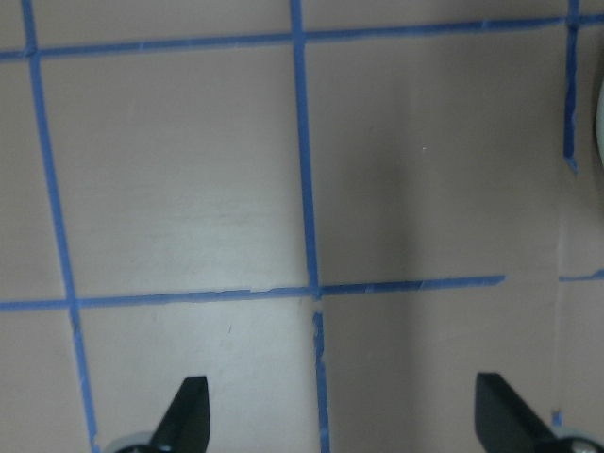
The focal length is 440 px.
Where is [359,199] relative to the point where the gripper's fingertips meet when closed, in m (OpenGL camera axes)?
(0.042, 0.085, -0.286)

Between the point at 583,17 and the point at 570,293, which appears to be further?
the point at 570,293

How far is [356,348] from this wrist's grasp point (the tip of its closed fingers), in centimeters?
32.5

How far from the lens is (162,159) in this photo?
0.441 m

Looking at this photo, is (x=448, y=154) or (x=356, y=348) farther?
(x=356, y=348)

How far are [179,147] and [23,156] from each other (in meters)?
0.160

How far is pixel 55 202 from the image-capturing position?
1.469 ft

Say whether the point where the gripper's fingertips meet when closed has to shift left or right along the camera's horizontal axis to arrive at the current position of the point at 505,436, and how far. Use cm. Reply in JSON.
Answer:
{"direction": "right", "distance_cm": 4.5}

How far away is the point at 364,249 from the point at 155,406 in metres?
0.291

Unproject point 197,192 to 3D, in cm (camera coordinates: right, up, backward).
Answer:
(-11.1, 3.3, -44.6)

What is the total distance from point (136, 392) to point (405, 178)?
14.67 inches

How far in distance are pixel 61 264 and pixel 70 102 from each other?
16.7 cm

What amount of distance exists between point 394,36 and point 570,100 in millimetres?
186

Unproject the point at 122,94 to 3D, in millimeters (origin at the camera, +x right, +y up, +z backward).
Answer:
(-181, 129, -430)

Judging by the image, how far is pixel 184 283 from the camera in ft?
1.514

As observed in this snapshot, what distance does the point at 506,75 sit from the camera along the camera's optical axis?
0.425 metres

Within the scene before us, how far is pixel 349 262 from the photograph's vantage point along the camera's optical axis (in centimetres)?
45.8

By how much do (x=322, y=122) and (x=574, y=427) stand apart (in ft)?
1.447

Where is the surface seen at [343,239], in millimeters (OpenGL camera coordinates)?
(39, -14, -454)

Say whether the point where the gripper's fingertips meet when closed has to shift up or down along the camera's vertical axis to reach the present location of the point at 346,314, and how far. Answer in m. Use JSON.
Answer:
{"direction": "down", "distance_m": 0.037}

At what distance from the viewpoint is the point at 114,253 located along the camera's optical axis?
457mm

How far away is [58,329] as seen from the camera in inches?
18.57

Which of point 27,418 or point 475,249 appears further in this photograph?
point 27,418

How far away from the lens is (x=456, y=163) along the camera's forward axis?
1.443 ft

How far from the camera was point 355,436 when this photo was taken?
0.492 meters
